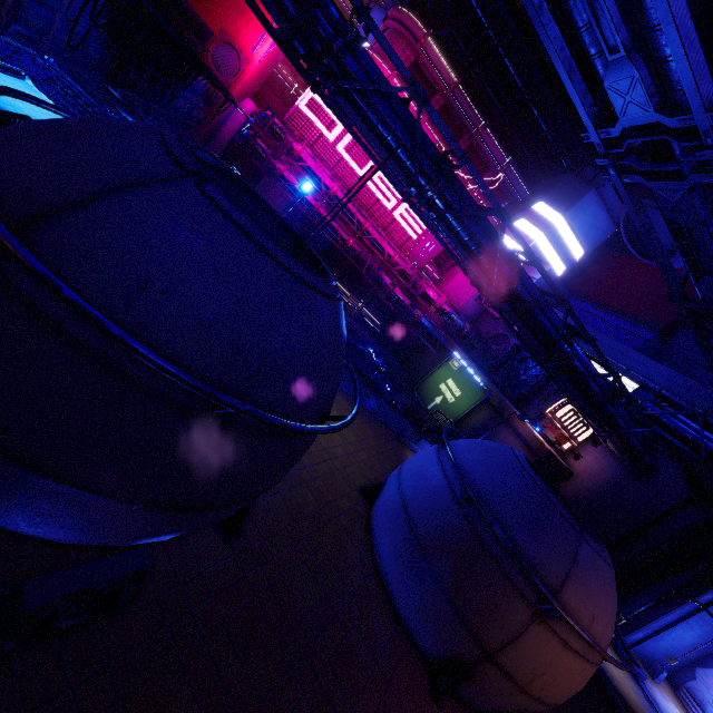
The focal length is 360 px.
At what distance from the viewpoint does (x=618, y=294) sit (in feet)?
123

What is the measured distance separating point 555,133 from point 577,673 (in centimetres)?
5574

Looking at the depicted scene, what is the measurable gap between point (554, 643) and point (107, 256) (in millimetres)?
11671

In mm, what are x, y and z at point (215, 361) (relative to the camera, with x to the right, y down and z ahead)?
(-1765, 63, 4465)

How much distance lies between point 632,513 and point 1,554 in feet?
86.0

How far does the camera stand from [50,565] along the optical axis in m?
4.98

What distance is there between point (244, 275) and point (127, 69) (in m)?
30.2

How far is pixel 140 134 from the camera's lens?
4.98 metres

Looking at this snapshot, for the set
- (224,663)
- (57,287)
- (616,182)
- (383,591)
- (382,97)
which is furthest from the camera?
(382,97)

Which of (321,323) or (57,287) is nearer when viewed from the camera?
(57,287)

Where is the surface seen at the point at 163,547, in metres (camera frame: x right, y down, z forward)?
(-3.42, 3.38, 6.30)

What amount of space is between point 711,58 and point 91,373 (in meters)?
9.20

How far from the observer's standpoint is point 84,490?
4.31 m

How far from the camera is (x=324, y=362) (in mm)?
6078

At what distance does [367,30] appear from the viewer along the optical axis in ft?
35.6

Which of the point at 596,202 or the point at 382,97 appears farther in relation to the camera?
the point at 596,202

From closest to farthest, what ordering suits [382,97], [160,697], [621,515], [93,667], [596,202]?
1. [93,667]
2. [160,697]
3. [382,97]
4. [621,515]
5. [596,202]

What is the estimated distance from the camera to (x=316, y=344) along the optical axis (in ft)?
19.0

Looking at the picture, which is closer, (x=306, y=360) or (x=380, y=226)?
(x=306, y=360)

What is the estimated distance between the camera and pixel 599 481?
2230cm

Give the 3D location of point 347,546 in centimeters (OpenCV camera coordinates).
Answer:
(-27, 541, 1016)

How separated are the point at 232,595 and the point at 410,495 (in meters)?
5.76

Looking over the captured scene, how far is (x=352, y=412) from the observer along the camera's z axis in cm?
683
